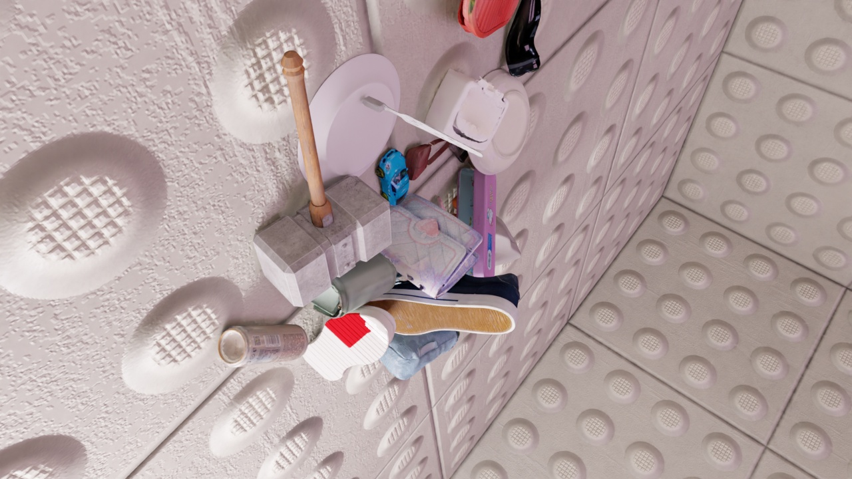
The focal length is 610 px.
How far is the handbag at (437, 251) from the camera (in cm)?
96.2
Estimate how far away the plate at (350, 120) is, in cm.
78.8
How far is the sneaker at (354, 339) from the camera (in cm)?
95.1
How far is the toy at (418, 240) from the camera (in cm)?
105.4
